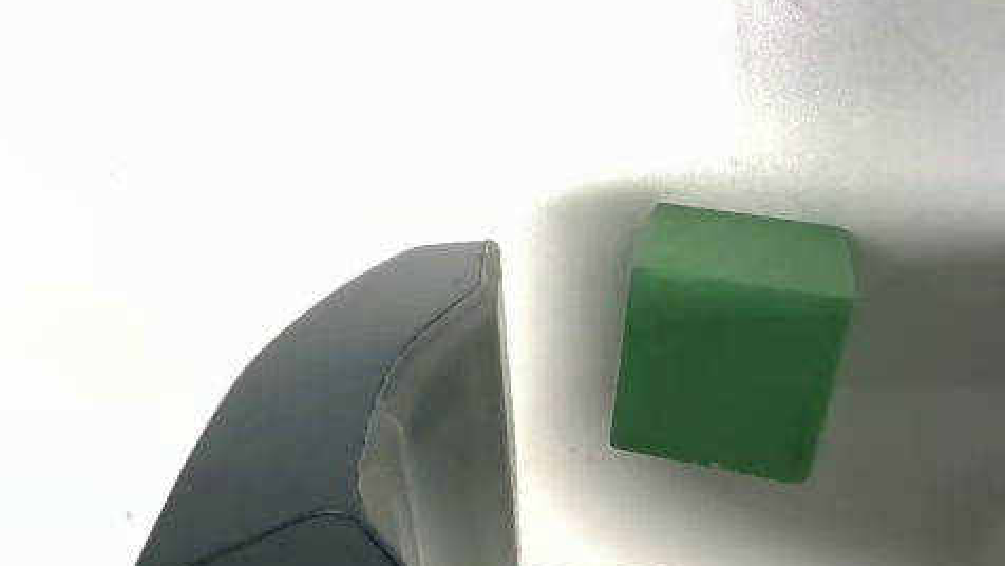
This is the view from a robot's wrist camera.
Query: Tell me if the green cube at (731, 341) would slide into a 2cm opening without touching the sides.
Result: no
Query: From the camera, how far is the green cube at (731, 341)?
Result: approx. 15cm
